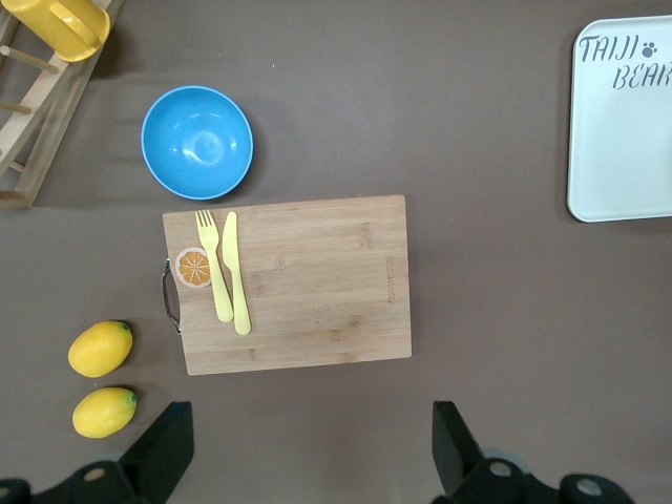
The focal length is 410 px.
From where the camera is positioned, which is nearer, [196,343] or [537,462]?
[196,343]

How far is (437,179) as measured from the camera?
565mm

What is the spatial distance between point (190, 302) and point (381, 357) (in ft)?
0.934

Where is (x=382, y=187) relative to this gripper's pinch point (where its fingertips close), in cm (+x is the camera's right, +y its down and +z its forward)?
(7.0, -15.8, 40.0)

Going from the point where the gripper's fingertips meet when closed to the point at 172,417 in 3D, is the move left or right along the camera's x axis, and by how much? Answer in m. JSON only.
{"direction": "left", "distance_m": 0.046}

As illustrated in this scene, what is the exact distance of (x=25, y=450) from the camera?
0.613 metres

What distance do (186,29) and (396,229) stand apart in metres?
0.376

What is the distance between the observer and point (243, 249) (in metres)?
0.560

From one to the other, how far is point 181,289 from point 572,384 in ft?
1.998

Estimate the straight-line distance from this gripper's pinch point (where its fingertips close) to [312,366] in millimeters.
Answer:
456

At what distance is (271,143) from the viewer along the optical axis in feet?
1.796

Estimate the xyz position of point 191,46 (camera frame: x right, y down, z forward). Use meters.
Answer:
(-0.190, -0.270, 0.520)

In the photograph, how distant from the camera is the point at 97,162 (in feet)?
1.775

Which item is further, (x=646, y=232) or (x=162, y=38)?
(x=646, y=232)

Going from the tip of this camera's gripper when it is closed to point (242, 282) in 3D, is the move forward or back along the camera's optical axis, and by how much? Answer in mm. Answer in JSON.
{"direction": "forward", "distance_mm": 403}

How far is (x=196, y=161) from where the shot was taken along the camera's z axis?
538 mm

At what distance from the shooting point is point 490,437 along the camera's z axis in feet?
2.106

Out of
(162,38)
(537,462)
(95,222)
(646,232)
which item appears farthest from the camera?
(537,462)

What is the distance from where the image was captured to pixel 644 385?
0.635m

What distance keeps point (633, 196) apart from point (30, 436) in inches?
37.64

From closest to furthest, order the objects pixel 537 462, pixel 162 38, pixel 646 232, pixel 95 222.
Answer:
1. pixel 162 38
2. pixel 95 222
3. pixel 646 232
4. pixel 537 462

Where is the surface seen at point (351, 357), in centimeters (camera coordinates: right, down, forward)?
(1.7, 14.8, 59.5)

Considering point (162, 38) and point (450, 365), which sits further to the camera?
point (450, 365)

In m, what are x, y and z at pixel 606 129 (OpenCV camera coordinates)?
(0.370, -0.176, 0.559)

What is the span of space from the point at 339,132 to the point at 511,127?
23.7cm

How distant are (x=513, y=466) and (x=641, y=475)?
783mm

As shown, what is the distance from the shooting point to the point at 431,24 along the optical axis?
1.730 ft
